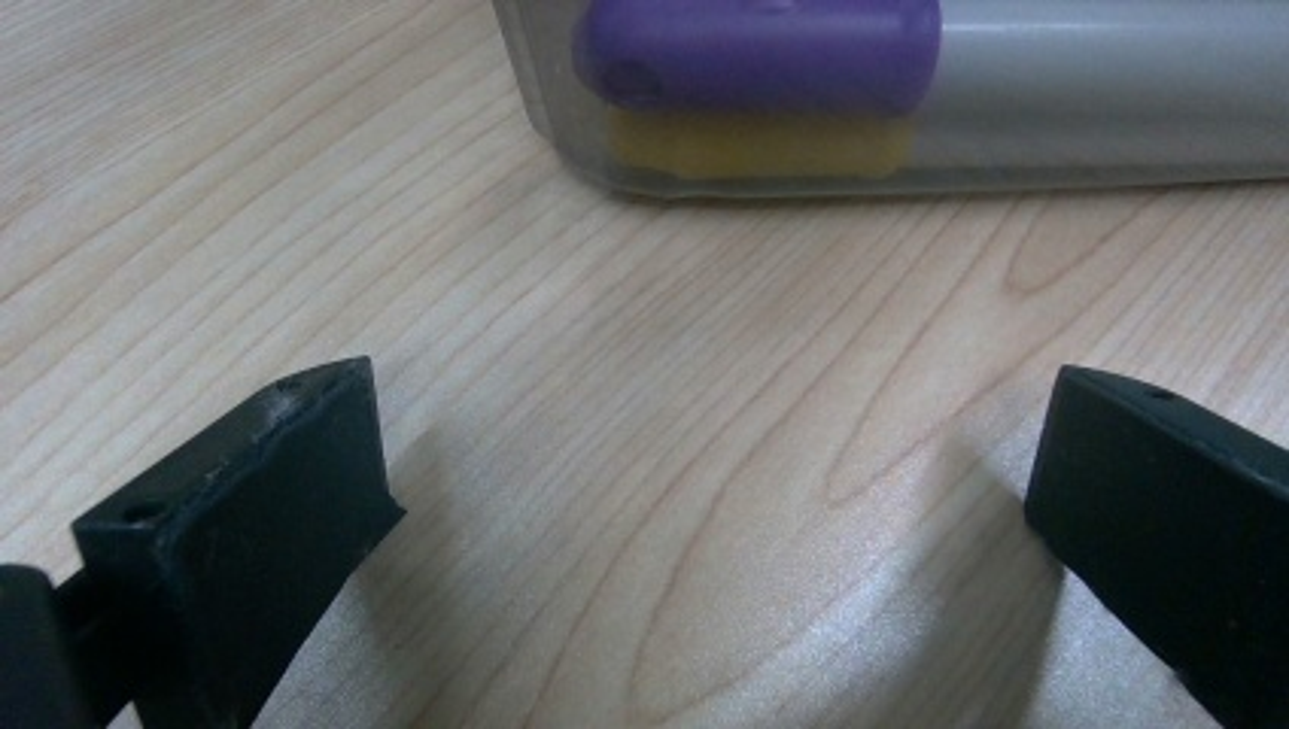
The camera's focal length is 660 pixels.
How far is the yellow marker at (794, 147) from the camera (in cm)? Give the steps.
Real size ~ 4.8 cm
Edges: (611, 143), (906, 150)
Size in pixels = sqrt((906 - 611)**2 + (150 - 143)**2) = 295 px
Depth = focal length * real size / size in pixels = 660 * 4.8 / 295 = 10.7 cm
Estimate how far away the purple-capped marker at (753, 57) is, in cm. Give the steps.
Real size ~ 4.8 cm
Edges: (576, 57), (934, 57)
Size in pixels = 934 - 576 = 358 px
Depth = focal length * real size / size in pixels = 660 * 4.8 / 358 = 8.8 cm
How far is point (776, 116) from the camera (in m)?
0.100
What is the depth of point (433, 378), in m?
0.106
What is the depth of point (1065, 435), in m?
0.079
